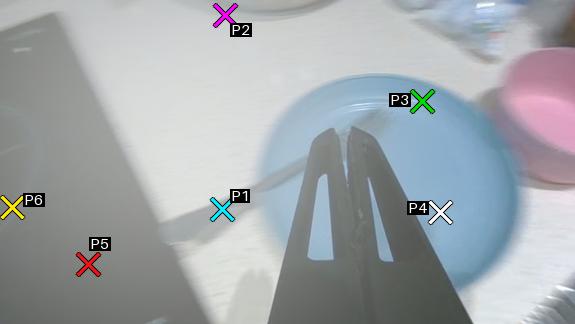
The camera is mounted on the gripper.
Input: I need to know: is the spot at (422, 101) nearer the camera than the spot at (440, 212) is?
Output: Nope.
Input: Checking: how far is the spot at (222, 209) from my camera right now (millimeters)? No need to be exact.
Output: 309 mm.
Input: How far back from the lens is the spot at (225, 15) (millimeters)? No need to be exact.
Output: 447 mm.
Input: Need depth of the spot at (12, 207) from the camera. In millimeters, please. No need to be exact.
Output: 323 mm.
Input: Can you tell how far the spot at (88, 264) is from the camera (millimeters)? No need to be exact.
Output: 289 mm.
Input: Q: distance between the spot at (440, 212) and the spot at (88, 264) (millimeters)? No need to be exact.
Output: 262 mm.
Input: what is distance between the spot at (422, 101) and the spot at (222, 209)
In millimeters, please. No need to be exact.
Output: 194 mm.
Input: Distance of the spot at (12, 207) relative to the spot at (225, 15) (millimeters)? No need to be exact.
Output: 282 mm.
